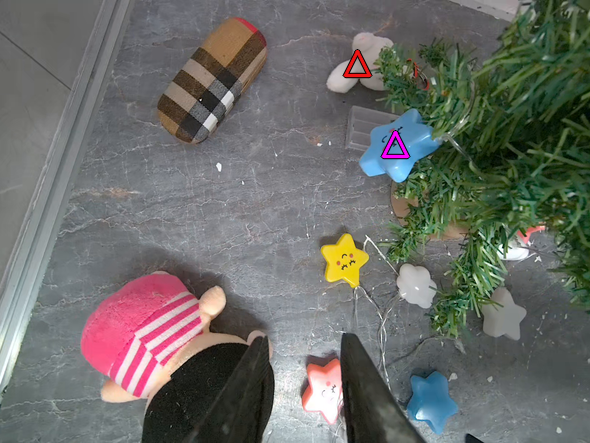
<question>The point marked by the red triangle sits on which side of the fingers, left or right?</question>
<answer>right</answer>
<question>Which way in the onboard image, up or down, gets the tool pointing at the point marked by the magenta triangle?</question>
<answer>up</answer>
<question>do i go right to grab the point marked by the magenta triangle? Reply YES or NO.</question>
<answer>YES</answer>
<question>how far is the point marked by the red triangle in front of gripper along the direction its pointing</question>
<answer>30.4 centimetres</answer>
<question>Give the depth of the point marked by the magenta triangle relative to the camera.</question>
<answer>18.2 centimetres</answer>
